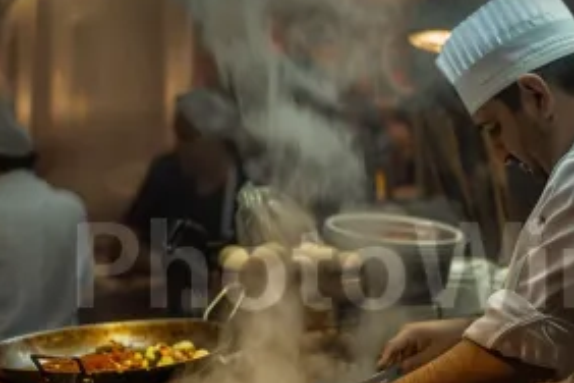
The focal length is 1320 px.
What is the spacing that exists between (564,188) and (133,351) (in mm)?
1266

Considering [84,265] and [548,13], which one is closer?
[548,13]

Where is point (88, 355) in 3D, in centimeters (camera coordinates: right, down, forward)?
(-50, 42, 334)

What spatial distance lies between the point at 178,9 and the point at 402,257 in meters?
3.48

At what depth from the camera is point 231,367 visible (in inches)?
137

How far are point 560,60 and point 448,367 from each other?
2.59ft

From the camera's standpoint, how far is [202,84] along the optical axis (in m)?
7.59

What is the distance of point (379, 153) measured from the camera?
716cm

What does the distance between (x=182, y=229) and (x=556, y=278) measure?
438 cm

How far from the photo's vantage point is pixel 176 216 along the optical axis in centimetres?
712

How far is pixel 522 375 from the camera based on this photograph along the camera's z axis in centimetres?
274

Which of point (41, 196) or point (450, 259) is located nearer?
point (450, 259)

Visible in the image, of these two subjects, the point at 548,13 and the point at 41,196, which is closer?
the point at 548,13

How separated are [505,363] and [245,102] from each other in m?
4.35

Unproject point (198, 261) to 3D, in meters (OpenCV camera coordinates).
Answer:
(-0.47, 0.38, 7.07)

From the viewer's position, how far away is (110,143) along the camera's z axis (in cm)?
757

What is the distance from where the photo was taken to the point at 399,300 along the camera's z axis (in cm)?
445

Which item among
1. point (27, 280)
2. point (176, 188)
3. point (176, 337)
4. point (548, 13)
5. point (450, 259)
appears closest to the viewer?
point (548, 13)

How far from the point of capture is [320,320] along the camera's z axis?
424cm

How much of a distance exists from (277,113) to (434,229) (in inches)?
48.5

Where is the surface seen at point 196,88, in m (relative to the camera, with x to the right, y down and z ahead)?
(-0.51, -0.58, 7.57)

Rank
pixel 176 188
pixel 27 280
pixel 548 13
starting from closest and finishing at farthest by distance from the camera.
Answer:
pixel 548 13
pixel 27 280
pixel 176 188

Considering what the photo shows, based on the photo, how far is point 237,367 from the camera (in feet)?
11.6
